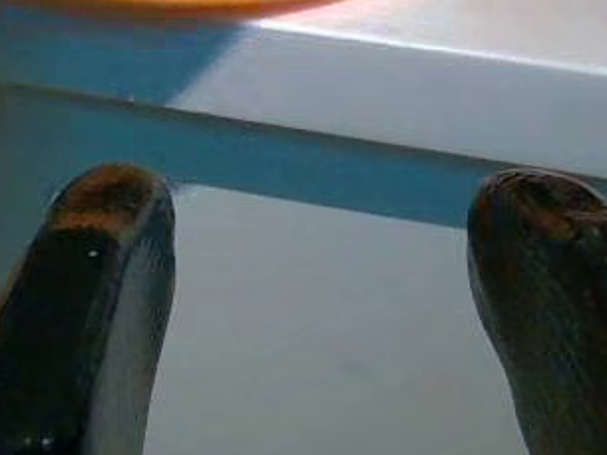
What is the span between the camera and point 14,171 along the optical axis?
0.977ft

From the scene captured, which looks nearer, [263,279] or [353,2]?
[353,2]

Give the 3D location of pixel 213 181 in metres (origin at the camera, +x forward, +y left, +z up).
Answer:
(0.275, 0.031, 0.016)

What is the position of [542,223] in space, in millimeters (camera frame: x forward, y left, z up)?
(84, -24, 1)

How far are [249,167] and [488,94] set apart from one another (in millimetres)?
86

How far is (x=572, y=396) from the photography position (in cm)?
7.9

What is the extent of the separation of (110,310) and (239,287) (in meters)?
0.236

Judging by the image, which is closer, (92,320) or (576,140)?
(92,320)

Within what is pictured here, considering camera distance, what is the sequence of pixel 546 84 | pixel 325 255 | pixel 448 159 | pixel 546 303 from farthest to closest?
pixel 325 255 → pixel 448 159 → pixel 546 84 → pixel 546 303

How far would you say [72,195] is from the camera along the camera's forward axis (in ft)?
0.280

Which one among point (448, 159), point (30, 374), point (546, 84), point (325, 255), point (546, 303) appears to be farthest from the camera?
point (325, 255)

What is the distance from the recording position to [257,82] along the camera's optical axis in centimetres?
23.0

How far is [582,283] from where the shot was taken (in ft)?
0.247

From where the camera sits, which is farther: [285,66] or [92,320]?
[285,66]

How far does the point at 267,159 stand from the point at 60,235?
0.189 metres

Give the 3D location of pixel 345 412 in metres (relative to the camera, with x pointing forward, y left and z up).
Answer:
(0.335, -0.016, -0.074)

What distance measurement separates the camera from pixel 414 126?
228 mm

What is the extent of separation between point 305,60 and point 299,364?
0.465ft

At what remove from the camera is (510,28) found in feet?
0.747

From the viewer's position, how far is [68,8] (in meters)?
0.226

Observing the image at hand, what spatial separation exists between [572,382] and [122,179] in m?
0.051

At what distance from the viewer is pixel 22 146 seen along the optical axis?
28.7cm

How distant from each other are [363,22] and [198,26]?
4.7 centimetres
